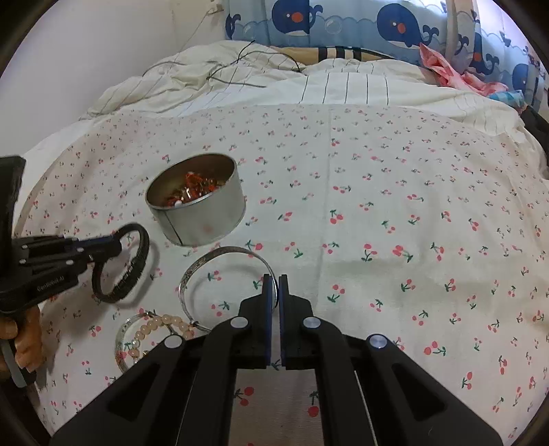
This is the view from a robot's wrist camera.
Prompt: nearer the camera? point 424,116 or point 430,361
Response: point 430,361

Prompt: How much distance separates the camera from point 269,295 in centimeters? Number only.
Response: 10

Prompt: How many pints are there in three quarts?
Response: Six pints

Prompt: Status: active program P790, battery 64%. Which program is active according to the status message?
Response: The active program is P790.

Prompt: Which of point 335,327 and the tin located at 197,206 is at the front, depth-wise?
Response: point 335,327

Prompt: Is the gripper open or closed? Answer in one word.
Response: Open

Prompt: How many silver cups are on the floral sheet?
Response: There is one silver cup on the sheet.

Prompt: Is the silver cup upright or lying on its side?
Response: It is upright.

